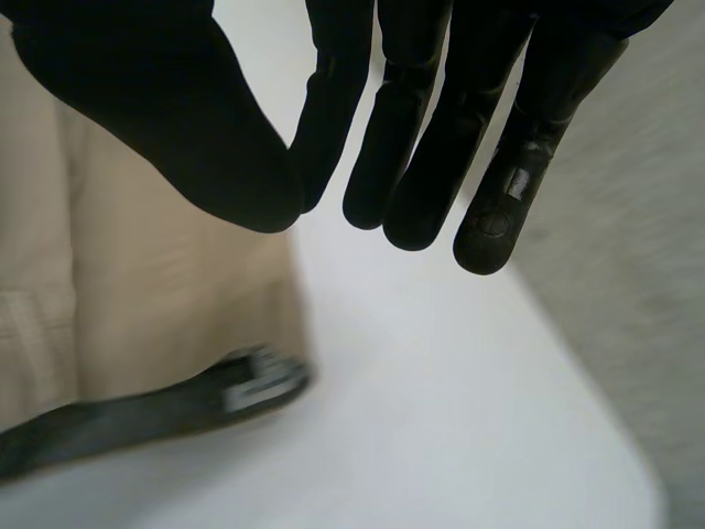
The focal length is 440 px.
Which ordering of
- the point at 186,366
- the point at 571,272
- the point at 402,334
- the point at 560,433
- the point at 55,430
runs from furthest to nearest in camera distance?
1. the point at 571,272
2. the point at 560,433
3. the point at 402,334
4. the point at 186,366
5. the point at 55,430

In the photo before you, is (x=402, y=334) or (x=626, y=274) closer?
(x=402, y=334)

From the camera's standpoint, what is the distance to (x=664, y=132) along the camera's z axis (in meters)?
0.614

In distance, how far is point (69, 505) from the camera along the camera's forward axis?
219 mm

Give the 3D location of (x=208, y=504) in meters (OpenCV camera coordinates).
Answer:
(-0.085, 0.147, 0.260)

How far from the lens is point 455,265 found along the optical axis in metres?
0.637

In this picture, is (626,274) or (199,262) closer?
(199,262)

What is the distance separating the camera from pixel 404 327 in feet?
1.563

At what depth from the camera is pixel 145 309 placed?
0.298 m

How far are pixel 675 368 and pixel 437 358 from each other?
17.02 inches

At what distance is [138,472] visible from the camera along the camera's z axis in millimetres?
247

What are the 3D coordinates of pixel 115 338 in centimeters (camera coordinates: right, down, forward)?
(-15.1, 5.0, 27.8)

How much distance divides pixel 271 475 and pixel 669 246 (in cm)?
64.5

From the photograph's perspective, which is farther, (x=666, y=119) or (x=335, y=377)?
(x=666, y=119)

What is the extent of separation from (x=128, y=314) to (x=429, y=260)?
1.311 feet

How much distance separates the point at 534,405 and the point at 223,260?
1.478 feet

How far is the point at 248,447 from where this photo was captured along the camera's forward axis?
0.296 metres

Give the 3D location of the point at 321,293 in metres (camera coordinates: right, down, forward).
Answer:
(-0.027, 0.032, 0.423)

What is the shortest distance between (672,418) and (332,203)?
24.53 inches

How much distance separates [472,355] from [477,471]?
0.142m

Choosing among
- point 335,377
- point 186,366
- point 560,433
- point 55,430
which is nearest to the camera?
point 55,430

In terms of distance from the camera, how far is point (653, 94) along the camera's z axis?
2.016 ft

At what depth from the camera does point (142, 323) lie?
0.292 meters
